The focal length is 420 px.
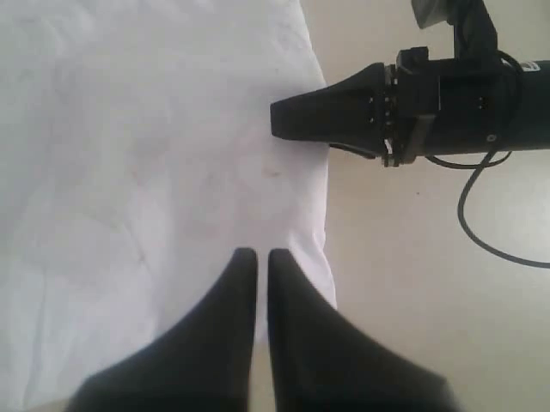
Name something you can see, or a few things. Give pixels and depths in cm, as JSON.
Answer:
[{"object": "T-shirt", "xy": [129, 155], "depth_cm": 28.8}]

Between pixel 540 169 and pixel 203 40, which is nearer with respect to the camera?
pixel 203 40

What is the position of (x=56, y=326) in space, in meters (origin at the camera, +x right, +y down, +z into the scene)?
(-0.131, 0.084, 0.257)

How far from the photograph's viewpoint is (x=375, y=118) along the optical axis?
255 millimetres

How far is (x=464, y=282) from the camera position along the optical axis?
0.39 m

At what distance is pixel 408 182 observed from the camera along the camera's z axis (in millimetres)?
398

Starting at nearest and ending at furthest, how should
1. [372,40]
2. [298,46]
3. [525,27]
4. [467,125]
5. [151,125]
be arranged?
[467,125]
[151,125]
[298,46]
[372,40]
[525,27]

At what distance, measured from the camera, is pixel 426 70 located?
0.23 meters

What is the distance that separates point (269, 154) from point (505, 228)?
0.27m

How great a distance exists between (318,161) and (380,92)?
0.303 ft

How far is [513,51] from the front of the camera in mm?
508

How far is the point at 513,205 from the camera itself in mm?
439

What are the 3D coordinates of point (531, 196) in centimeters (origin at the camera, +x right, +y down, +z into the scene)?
(27.4, 1.0, 45.3)

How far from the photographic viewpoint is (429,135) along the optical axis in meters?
0.25

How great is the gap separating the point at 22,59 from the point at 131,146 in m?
0.09

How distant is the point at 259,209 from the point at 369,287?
0.393 ft

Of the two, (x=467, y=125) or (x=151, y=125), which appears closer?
(x=467, y=125)

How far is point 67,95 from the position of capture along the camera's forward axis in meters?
0.28
